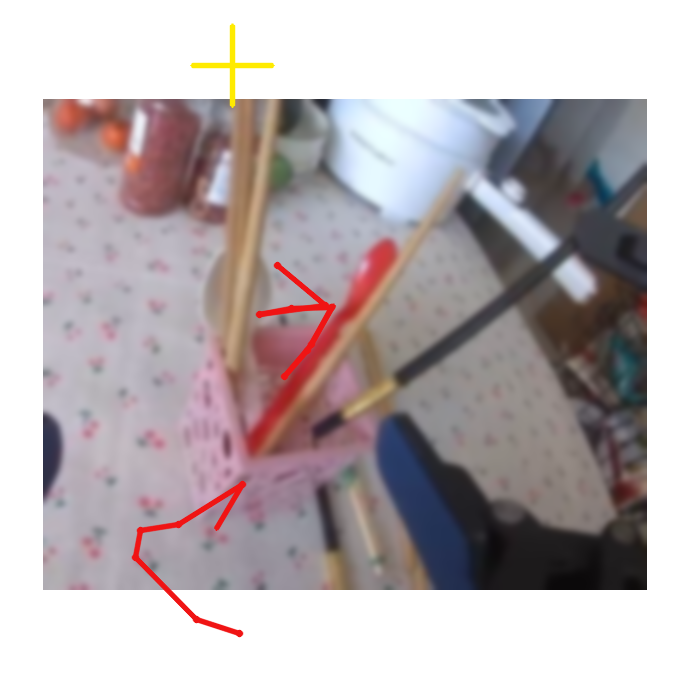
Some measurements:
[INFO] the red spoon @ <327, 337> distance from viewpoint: 237mm
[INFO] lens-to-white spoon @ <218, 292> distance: 194mm
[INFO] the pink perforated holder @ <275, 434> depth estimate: 237mm
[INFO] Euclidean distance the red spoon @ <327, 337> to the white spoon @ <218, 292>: 66mm
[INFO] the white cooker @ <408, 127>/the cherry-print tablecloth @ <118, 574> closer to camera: the cherry-print tablecloth
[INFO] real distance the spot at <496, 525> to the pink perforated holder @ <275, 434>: 169mm
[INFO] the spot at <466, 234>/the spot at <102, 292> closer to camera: the spot at <102, 292>
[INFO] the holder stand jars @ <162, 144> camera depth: 319mm
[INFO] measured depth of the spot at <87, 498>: 222mm
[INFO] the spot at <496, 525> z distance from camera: 82mm
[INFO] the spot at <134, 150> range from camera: 324mm
